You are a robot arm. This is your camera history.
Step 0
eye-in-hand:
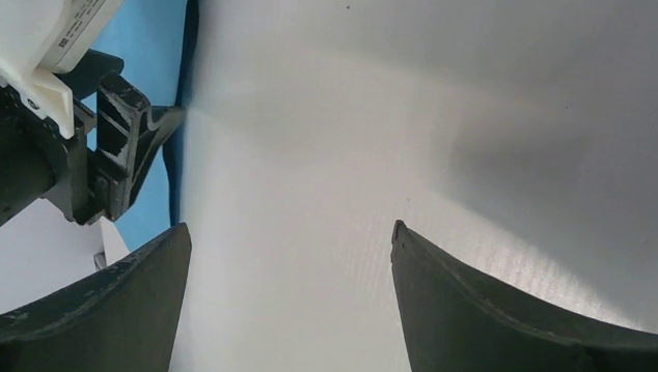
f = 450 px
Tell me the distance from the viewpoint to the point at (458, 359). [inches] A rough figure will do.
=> 4 inches
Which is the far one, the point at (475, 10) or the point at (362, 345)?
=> the point at (362, 345)
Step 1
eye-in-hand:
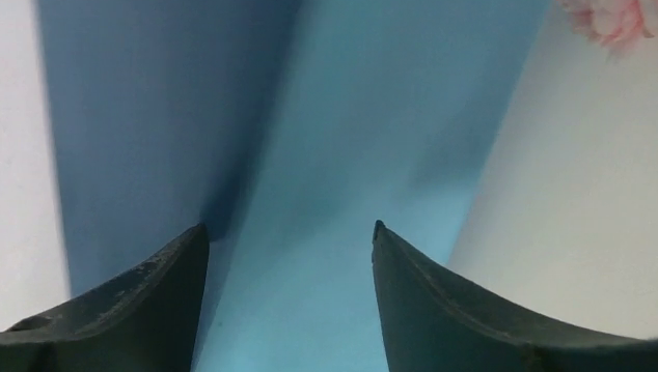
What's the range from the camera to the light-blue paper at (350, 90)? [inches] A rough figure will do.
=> 6 inches
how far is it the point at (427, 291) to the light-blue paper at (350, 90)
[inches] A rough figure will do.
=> 3 inches
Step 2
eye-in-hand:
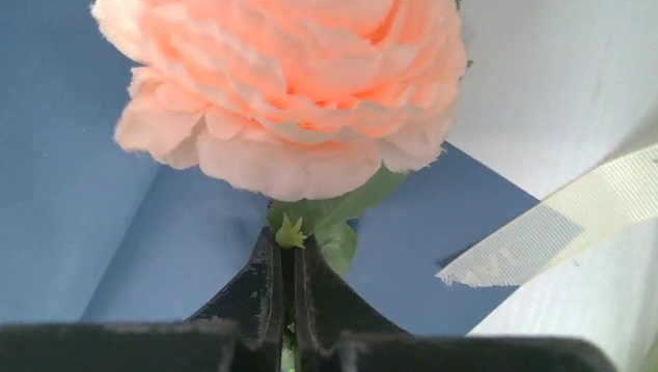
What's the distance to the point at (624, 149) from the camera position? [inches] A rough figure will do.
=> 6 inches
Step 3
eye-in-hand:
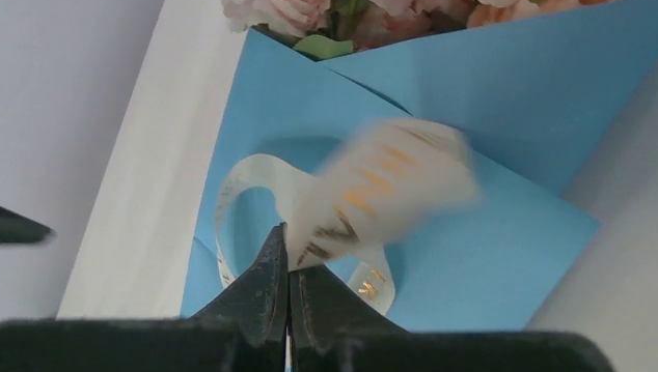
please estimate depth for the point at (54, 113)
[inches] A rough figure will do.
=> 25 inches
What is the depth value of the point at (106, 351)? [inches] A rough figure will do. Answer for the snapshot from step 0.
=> 3 inches
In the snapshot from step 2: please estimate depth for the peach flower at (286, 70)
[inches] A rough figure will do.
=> 3 inches
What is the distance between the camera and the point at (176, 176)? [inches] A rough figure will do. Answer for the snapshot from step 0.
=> 14 inches
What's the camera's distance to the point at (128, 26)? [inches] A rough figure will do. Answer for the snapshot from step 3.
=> 26 inches
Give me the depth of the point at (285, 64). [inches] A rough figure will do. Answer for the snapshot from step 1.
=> 6 inches
